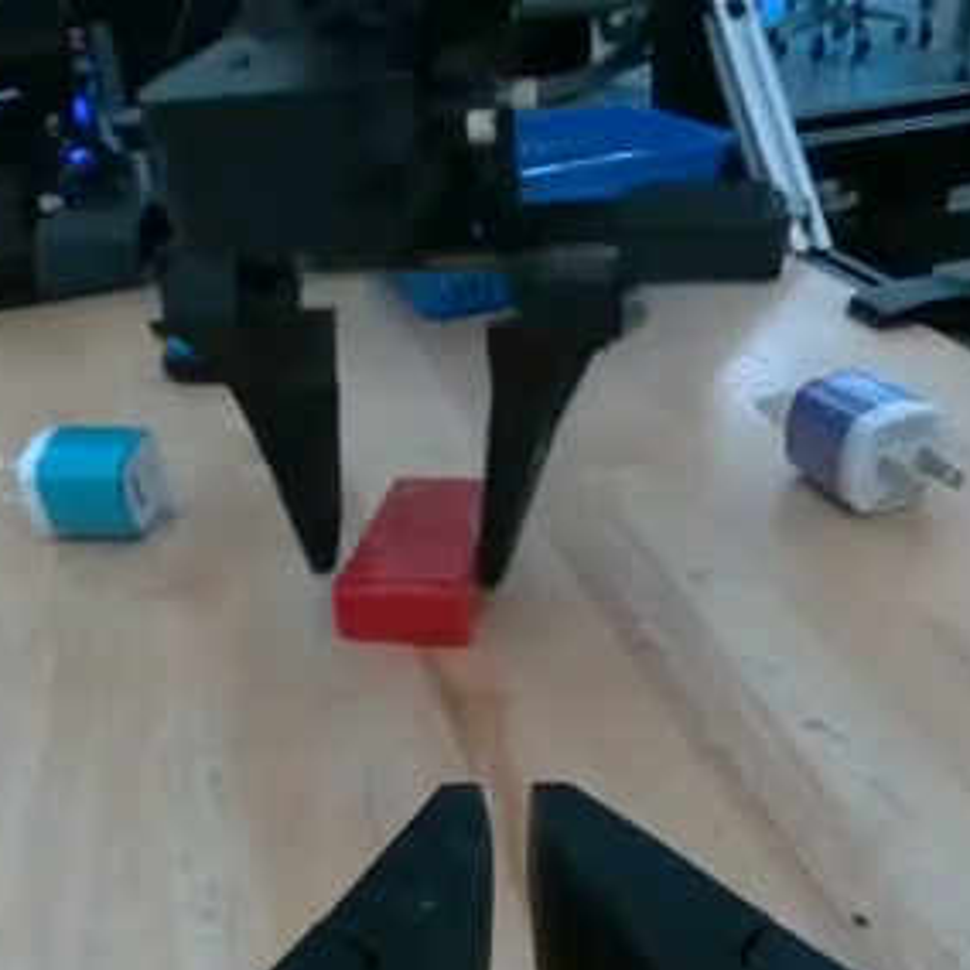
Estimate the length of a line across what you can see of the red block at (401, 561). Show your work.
Real span ≈ 3.2 cm
Opposite edges: (350, 561), (473, 561)
Span in pixels = 473 - 350 = 123 px
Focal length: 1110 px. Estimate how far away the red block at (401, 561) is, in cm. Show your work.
Distance = focal length * real span / span in pixels = 1110 * 3.2 / 123 = 28.9 cm
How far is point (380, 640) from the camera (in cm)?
28.6
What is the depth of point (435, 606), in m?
0.277
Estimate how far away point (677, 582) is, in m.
0.295
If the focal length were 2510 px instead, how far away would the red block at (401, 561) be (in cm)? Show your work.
Distance = focal length * real span / span in pixels = 2510 * 3.2 / 123 = 65.3 cm
